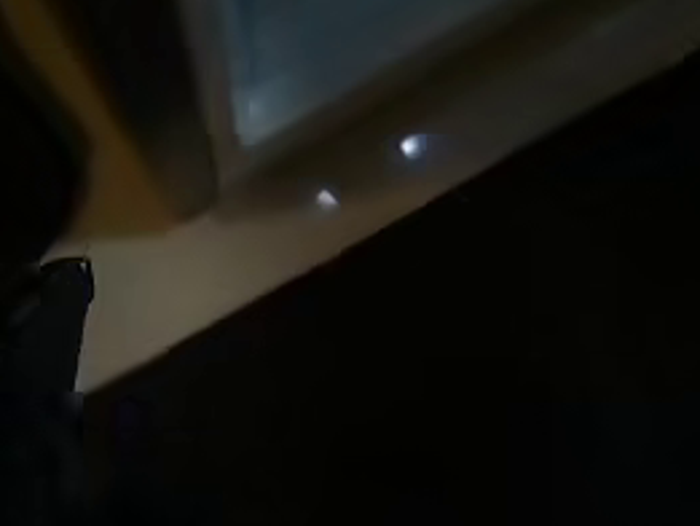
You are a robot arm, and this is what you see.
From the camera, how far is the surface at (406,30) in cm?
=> 48.2 centimeters.
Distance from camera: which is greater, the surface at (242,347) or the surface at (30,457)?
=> The surface at (242,347).
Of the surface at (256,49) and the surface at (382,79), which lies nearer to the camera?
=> The surface at (256,49).
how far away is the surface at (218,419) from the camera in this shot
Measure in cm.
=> 52.2 centimeters.
